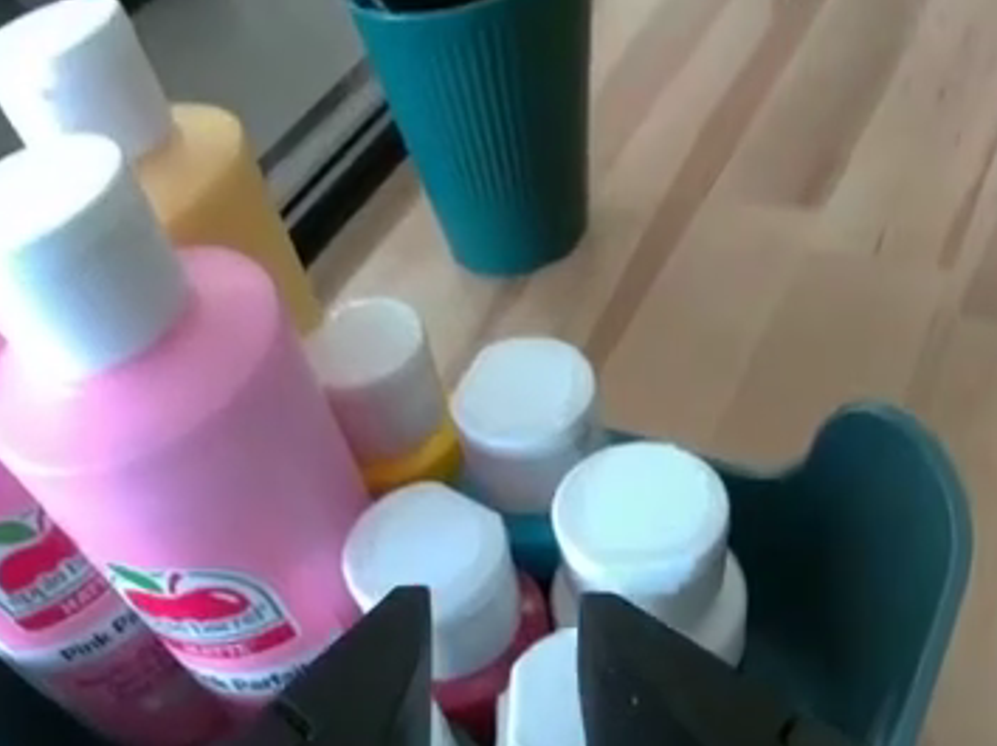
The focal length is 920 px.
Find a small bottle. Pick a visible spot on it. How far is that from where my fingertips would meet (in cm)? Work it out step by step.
Where the fingertips would meet: pixel (509, 648), depth ≈ 11.0 cm
Small bottle: pixel (159, 426), depth ≈ 12.6 cm
Forward = object depth - fingertip depth = 12.6 - 11.0 = 1.6 cm
Right of the fingertips ≈ -4.7 cm
Down from the fingertips ≈ -2.8 cm
Straight-line distance = sqrt(forward^2 + right^2 + down^2) = sqrt(1.6^2 + (-4.7)^2 + (-2.8)^2) = 5.7 cm
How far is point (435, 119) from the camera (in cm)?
29.7
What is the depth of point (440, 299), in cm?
34.9
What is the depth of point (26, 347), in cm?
12.4
